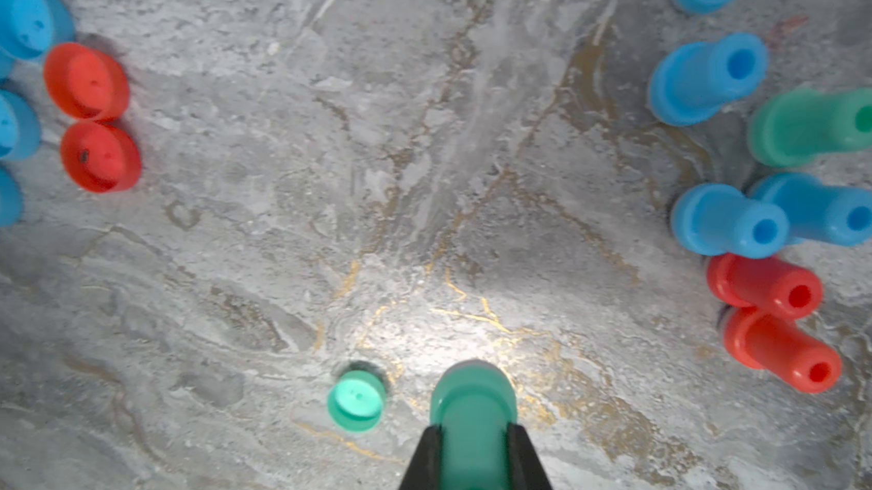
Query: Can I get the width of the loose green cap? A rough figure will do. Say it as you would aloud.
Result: Three centimetres
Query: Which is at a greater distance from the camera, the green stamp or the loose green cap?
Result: The loose green cap
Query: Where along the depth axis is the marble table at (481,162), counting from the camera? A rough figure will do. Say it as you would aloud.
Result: Fourteen centimetres
